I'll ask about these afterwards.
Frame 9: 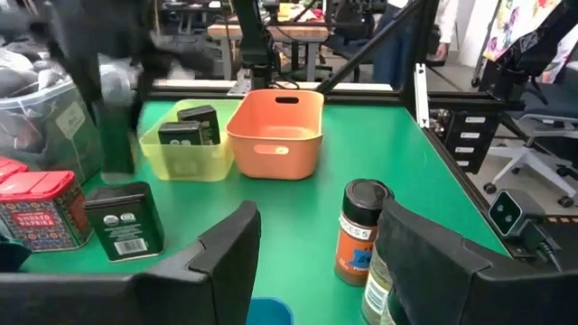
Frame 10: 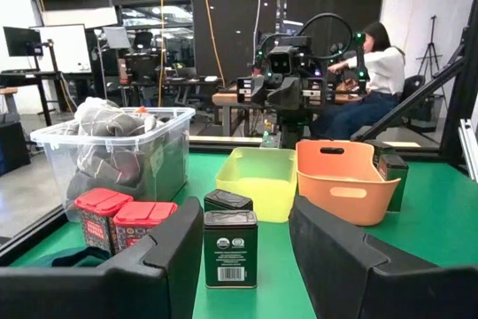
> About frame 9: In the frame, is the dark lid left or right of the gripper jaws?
right
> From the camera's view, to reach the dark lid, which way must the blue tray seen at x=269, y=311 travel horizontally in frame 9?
right
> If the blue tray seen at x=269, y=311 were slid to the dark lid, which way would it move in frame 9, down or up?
up
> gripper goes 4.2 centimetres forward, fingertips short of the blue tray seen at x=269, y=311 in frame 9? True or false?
true
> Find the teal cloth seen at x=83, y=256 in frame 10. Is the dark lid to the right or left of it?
right
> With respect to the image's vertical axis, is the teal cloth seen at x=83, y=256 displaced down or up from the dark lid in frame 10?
down
